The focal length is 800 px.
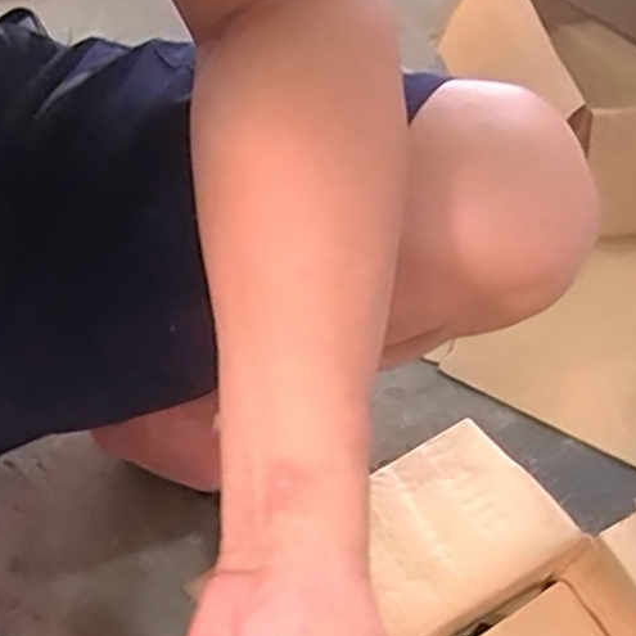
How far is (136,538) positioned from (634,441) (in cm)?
47.9

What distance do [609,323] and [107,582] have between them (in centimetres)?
56.7

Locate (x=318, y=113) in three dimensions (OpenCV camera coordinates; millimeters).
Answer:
(1, -77, 320)

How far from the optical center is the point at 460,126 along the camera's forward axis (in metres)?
0.39

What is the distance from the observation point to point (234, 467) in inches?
11.83

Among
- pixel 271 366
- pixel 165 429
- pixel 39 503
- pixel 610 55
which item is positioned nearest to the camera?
pixel 271 366

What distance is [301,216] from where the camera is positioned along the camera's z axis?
0.31 metres

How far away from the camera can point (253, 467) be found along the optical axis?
0.963 ft

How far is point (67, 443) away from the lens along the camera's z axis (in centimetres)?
75.3

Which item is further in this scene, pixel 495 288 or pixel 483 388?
pixel 483 388

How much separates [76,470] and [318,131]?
52.3 cm

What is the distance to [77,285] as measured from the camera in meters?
0.44

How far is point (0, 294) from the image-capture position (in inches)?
17.29

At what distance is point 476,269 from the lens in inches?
14.94

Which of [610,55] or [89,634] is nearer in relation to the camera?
[89,634]

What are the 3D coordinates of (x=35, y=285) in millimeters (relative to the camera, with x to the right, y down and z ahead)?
(-149, -15, 440)

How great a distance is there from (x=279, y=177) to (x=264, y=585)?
0.505 ft

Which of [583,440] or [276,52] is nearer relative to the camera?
[276,52]

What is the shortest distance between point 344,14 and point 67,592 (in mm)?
547

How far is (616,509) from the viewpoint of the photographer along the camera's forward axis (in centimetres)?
70.9

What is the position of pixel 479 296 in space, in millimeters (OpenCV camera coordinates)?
(79, -10, 390)

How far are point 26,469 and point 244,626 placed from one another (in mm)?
547

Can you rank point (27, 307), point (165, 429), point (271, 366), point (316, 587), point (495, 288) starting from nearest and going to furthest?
point (316, 587), point (271, 366), point (495, 288), point (27, 307), point (165, 429)
